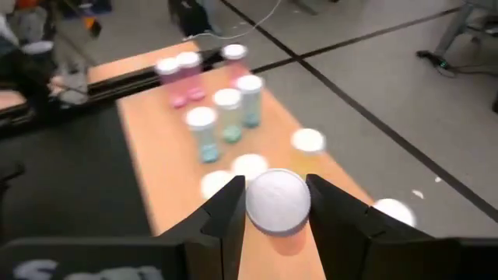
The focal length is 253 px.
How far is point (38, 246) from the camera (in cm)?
3.4
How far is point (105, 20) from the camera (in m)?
2.795
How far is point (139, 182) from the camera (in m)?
0.438
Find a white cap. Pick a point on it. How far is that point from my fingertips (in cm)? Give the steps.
Where the fingertips would meet: pixel (274, 184), depth ≈ 10.9 cm
White cap: pixel (278, 200), depth ≈ 9.4 cm
Ahead = object depth − fingertip depth = 9.4 − 10.9 = -1.5 cm
Right of the fingertips ≈ 0.0 cm
Down from the fingertips ≈ 0.3 cm
Distance = √(ahead² + right² + down²) = √((-1.5)² + 0.0² + 0.3²) = 1.5 cm
